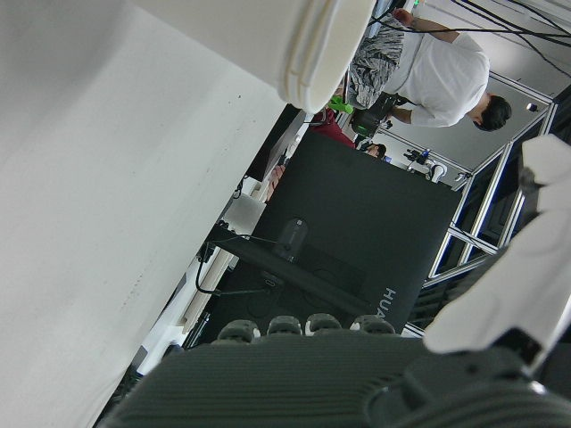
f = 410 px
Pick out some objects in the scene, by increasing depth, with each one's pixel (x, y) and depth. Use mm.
white paper cup: [303, 49]; 145 mm
black computer monitor: [375, 228]; 744 mm

